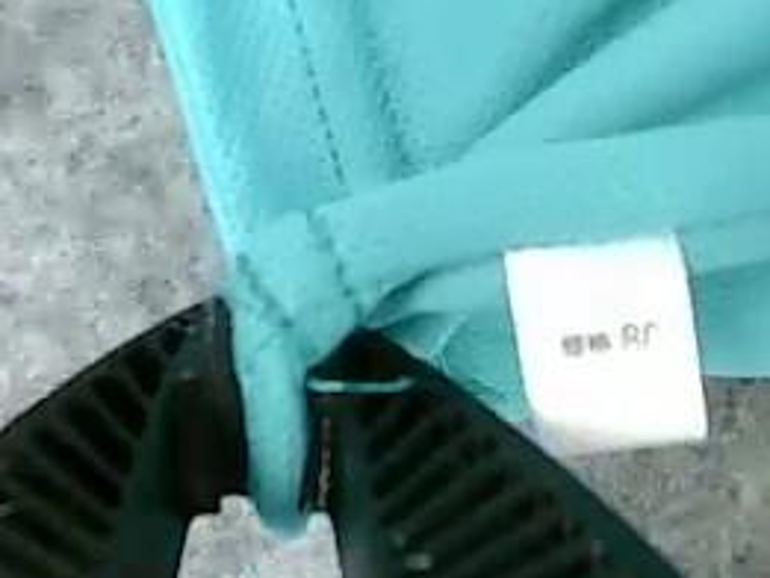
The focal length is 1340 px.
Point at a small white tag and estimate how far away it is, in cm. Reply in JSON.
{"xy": [600, 314], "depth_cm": 12.8}
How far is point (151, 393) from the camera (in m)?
0.12
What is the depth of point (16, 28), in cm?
14.8
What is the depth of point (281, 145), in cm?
13.3
